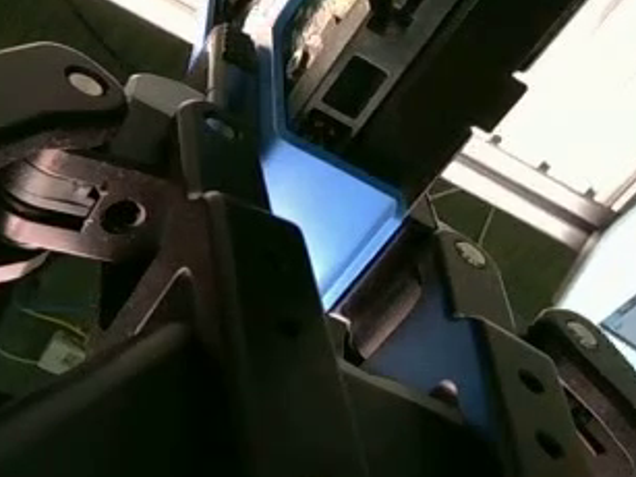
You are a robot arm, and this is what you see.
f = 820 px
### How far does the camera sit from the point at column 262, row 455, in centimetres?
7.0 cm

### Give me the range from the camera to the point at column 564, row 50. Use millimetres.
501 mm

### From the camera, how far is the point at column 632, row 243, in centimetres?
54.3 cm

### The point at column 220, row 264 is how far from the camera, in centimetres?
8.7 cm

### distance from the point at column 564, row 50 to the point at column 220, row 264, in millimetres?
457 mm

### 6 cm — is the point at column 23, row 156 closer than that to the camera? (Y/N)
N

